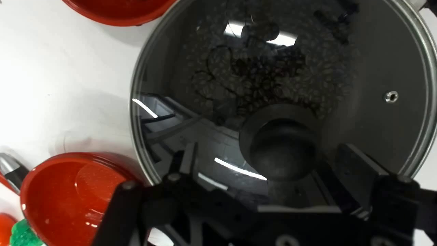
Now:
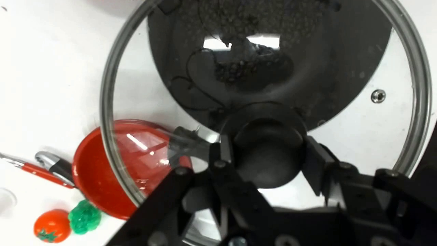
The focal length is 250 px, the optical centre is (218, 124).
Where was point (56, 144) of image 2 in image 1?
[20, 149]
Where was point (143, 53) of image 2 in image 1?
hidden
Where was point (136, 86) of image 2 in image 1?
[119, 116]
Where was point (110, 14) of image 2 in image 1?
[110, 36]
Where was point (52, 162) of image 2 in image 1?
[10, 168]
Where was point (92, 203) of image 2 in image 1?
[33, 230]
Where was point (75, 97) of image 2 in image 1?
[53, 108]
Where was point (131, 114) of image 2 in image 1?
[107, 142]
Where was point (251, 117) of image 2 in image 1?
moved
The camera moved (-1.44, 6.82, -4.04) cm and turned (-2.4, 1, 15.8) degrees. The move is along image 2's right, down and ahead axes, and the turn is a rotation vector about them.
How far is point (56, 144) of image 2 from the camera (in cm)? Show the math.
In image 1: (20, 149)
Lens distortion: small
With the camera's turn undone = (20, 149) rotated by (2.4, -1, -15.8) degrees = (27, 193)
Disparity in y = 193 - 144 = 49 px
Pixels from centre = 193 - 124 = 69 px
Depth = (focal length * move down - pixels from centre * move ahead) / disparity = (250 * 6.82 - 69 * (-4.04)) / 49 = (1705 - (-278.76)) / 49 = 1983.76 / 49 = 40.5 cm
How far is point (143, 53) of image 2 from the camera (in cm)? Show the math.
In image 1: hidden, so can't triangulate
Depth by eye ≈ 35.2 cm
